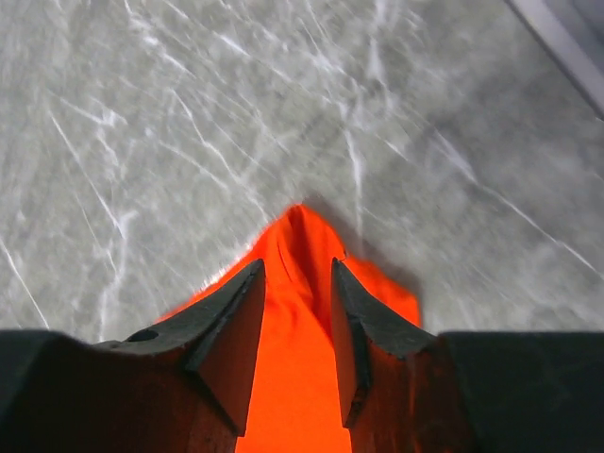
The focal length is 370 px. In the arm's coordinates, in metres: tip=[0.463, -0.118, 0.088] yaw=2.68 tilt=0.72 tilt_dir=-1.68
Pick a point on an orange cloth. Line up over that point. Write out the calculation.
Orange cloth: at (294, 406)
Spot straight below the gripper: (334, 235)
Error right in the picture ~ -0.026 m
Error up in the picture ~ -0.120 m
Picture right, in the arm's axes = (cos(yaw), sin(yaw)) = (cos(2.68), sin(2.68)) = (-0.895, 0.445)
Picture up, in the arm's axes = (-sin(yaw), cos(yaw)) = (-0.445, -0.895)
Move = error right * picture right + error up * picture up = -0.026 * (-0.895, 0.445) + (-0.120) * (-0.445, -0.895) = (0.077, 0.096) m
New position = tip + move = (0.463, -0.118) + (0.077, 0.096) = (0.540, -0.022) m
Length of the move = sqrt(0.077**2 + 0.096**2) = 0.123 m
Lined up before the move (within 0.02 m)? 0.123 >= 0.02, so no
